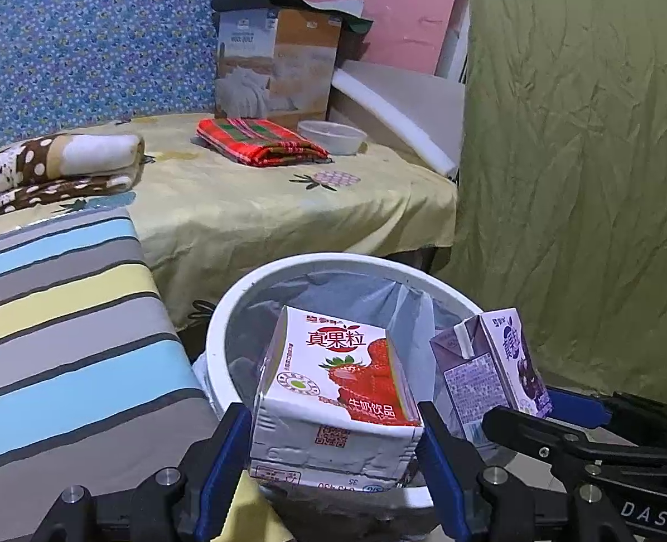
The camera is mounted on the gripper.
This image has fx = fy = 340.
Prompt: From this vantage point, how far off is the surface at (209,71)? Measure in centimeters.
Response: 122.5

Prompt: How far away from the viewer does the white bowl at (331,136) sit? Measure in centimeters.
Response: 104.5

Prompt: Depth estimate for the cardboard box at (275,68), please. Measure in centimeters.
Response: 100.5

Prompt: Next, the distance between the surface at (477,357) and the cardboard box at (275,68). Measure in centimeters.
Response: 115.0

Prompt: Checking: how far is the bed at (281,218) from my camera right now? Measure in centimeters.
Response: 61.3

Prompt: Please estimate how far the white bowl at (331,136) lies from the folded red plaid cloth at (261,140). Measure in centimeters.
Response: 29.5

